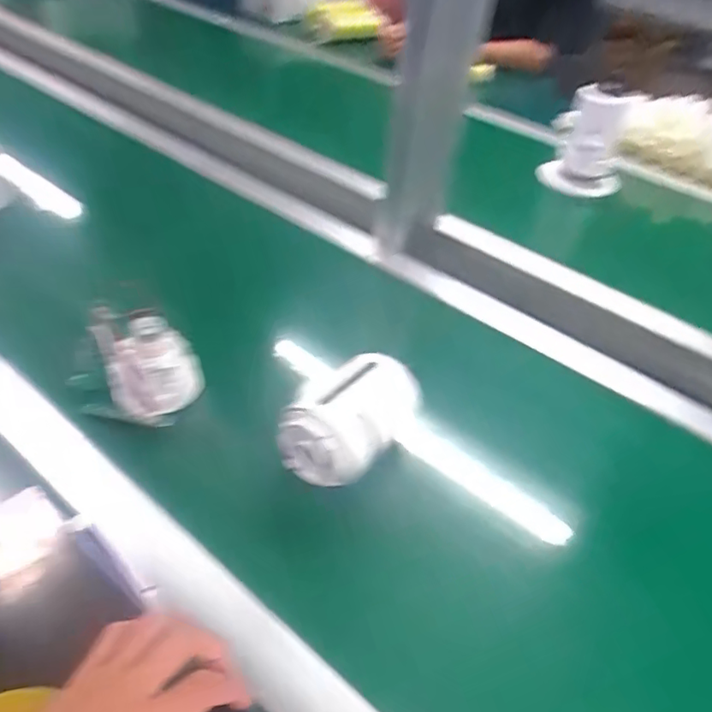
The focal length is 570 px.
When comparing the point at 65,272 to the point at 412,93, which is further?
the point at 65,272

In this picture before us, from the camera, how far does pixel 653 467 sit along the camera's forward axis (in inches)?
22.28

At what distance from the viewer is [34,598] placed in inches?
16.84

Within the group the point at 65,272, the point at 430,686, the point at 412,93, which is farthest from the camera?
the point at 65,272

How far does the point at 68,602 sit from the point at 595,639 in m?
0.447

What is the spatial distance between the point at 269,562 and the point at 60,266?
3.632 ft

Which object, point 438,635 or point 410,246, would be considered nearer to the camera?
point 438,635

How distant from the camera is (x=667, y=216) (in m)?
0.991

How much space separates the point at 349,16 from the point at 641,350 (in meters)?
0.781

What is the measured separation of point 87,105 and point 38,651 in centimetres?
88.8

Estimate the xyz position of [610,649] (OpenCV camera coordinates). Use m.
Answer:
(0.227, 0.263, 0.513)

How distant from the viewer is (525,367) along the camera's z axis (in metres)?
0.653

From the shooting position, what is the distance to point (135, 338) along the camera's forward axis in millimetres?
487

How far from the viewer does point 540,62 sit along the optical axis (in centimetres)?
123.3

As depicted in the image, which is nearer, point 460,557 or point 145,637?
point 145,637

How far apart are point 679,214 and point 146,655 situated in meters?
1.035

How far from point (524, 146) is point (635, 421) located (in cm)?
49.3

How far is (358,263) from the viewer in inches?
30.25

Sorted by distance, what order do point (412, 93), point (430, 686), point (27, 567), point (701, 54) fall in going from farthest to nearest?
point (701, 54) → point (412, 93) → point (430, 686) → point (27, 567)

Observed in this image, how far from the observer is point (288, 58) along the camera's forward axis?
127.8 cm

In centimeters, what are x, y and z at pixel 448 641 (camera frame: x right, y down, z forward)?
(8.2, 25.1, 50.5)

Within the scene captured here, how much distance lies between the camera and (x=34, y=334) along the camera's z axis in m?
1.572

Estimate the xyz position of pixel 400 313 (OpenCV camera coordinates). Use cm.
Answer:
(6.0, -5.8, 78.6)
